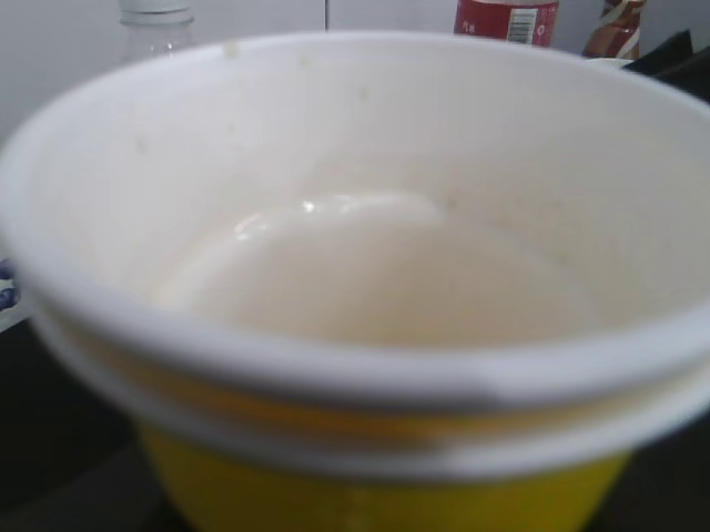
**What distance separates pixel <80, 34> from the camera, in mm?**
368 millimeters

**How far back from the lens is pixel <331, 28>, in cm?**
54.0 centimeters

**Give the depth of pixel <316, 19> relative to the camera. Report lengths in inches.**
20.5 inches

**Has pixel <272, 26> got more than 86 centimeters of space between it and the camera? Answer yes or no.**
no

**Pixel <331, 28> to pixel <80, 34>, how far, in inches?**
9.7 inches

